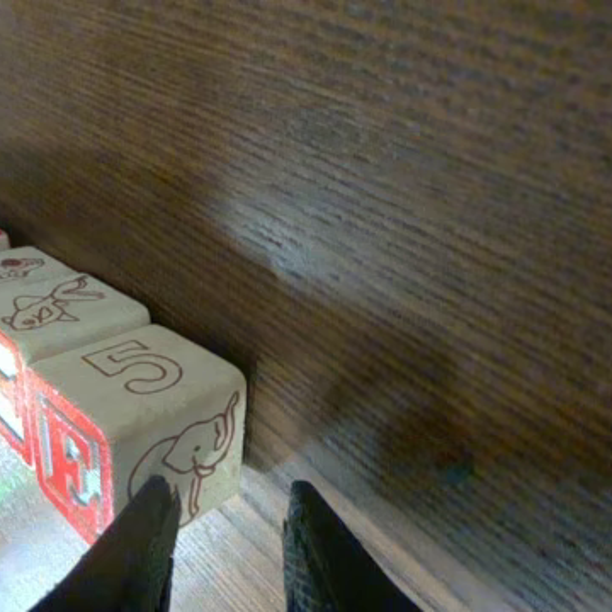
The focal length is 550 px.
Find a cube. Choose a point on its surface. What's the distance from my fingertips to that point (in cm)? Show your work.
Where the fingertips would meet: at (223, 507), depth: about 9.5 cm
Cube: at (136, 398), depth: about 9.8 cm
Forward = object depth - fingertip depth = 9.8 - 9.5 = 0.3 cm
Right of the fingertips: about -1.5 cm
Down from the fingertips: about -1.8 cm
Distance = sqrt(forward^2 + right^2 + down^2) = sqrt(0.3^2 + (-1.5)^2 + (-1.8)^2) = 2.4 cm
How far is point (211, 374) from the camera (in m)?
0.105
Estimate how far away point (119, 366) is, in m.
0.107
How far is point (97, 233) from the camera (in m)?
0.135
